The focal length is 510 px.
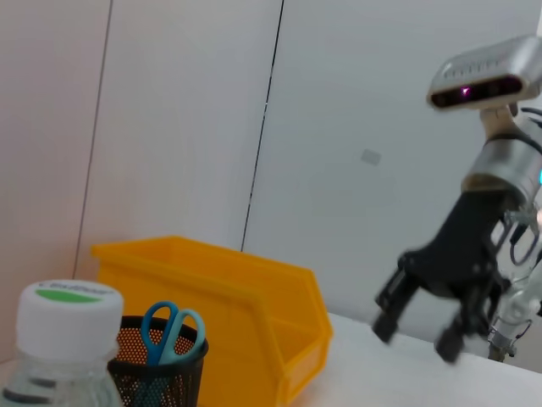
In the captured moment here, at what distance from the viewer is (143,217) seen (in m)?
0.65

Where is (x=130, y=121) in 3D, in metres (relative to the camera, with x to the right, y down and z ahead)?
(-0.154, -0.096, 0.593)

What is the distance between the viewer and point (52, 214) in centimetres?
51.6

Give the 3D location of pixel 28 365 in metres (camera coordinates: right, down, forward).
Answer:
(-0.072, 0.049, 0.159)

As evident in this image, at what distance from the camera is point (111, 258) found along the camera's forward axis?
1.598 ft

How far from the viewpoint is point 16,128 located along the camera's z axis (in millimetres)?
460

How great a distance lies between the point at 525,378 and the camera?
2.258ft

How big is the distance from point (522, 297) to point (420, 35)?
4.349 feet

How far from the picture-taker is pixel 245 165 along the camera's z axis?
0.88 meters

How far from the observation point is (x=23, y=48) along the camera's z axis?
17.72 inches

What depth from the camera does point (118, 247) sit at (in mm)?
523

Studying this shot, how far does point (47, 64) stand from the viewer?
1.563 feet

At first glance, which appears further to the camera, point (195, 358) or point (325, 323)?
point (325, 323)

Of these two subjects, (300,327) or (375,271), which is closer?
(300,327)

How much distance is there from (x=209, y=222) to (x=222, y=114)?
0.17 m

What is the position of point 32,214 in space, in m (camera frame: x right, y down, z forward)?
(-0.221, 0.009, 0.494)

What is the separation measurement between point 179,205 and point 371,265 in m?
0.34

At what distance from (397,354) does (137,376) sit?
485mm

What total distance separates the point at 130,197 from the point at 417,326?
49.4cm

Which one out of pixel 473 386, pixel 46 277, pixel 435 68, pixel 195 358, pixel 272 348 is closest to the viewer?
pixel 195 358

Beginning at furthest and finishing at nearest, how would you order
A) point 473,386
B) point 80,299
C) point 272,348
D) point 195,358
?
point 473,386
point 272,348
point 195,358
point 80,299

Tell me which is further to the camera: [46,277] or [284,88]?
[284,88]

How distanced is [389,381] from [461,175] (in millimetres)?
348
